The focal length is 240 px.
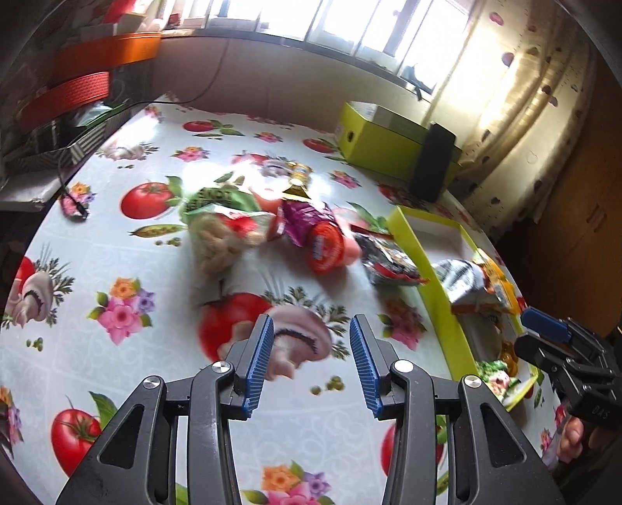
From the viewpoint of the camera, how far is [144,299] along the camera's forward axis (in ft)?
0.49

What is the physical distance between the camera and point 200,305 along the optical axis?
0.544 ft

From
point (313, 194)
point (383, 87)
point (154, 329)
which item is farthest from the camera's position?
point (383, 87)

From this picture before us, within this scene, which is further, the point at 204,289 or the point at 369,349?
the point at 204,289

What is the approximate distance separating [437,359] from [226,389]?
0.21 m

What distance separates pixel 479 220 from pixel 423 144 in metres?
0.67

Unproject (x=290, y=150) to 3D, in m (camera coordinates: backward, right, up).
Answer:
(-0.396, -0.034, 0.198)

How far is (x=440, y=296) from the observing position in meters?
0.22

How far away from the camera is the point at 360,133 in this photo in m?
0.39

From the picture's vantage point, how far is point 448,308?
204 mm

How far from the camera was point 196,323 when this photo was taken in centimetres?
15.6

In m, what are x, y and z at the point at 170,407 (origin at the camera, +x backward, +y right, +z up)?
(-0.062, -0.049, -0.052)

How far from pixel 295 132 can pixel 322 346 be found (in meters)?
0.46

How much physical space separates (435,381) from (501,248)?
3.824 ft

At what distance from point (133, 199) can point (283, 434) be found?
0.887 feet

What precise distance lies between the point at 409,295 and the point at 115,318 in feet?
0.91

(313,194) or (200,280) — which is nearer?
(200,280)

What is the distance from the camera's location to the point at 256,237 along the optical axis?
0.587 ft

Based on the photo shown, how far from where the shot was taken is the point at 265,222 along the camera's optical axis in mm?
173

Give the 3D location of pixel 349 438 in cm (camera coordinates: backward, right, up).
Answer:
(-13.3, 2.8, -12.5)

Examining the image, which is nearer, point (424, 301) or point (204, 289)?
point (204, 289)

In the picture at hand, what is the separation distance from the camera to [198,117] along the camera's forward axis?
407 millimetres

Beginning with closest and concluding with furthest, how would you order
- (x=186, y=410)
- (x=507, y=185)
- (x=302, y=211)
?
1. (x=186, y=410)
2. (x=302, y=211)
3. (x=507, y=185)
